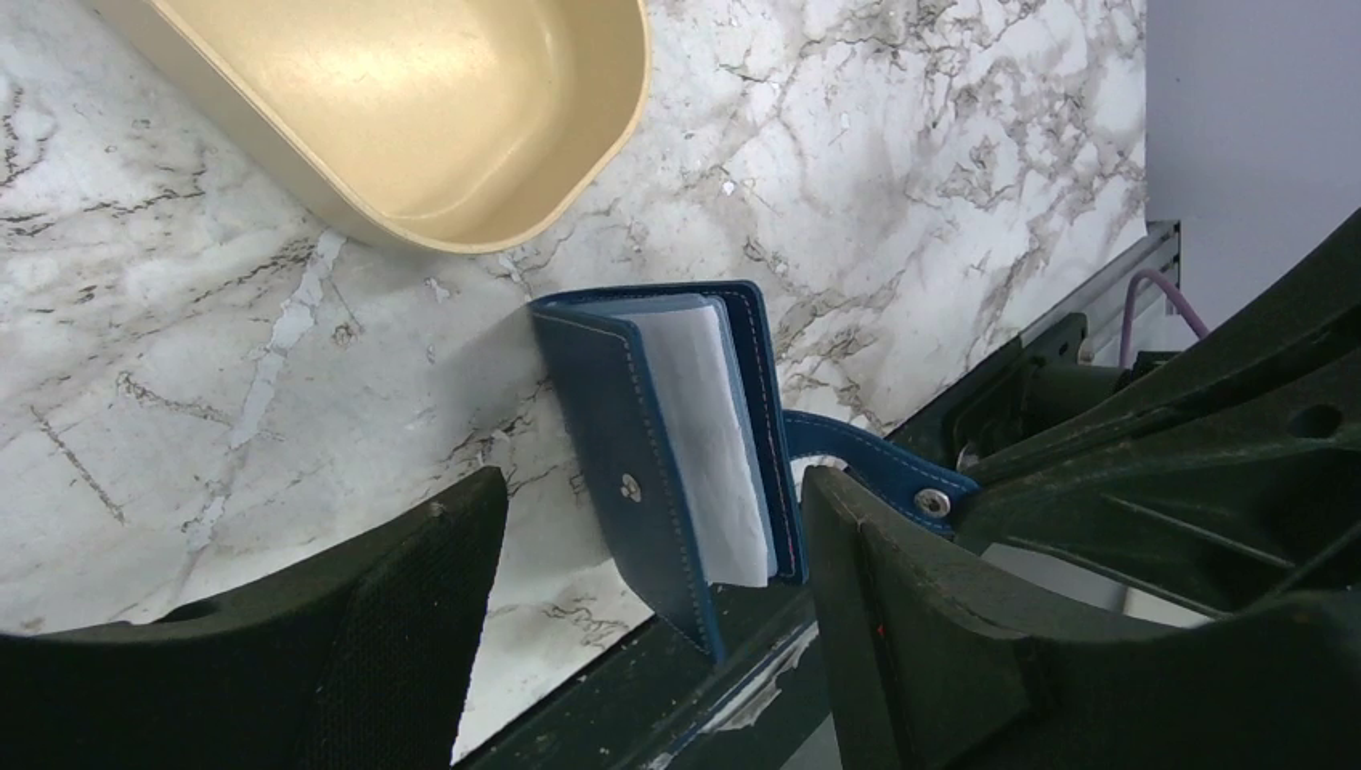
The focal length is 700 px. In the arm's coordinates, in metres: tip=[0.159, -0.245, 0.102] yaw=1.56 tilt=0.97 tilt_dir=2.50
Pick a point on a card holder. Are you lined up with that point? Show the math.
Card holder: pixel (593, 348)
Where the gripper would land if lowered vertically: (467, 420)
Gap right in the picture ~ 0.015 m
Gap up in the picture ~ 0.024 m
Picture right, in the arm's axes = (cos(yaw), sin(yaw)) = (cos(1.56), sin(1.56)) = (0.011, 1.000)
Picture up, in the arm's axes = (-sin(yaw), cos(yaw)) = (-1.000, 0.011)
Move = gap right * picture right + gap up * picture up = 0.015 * (0.011, 1.000) + 0.024 * (-1.000, 0.011) = (-0.024, 0.015) m
Goal = tip + move = (0.159, -0.245) + (-0.024, 0.015) = (0.135, -0.230) m
Distance to move = sqrt((-0.024)**2 + 0.015**2) = 0.028 m
Lined up (within 0.02 m)? 0.028 >= 0.02, so no
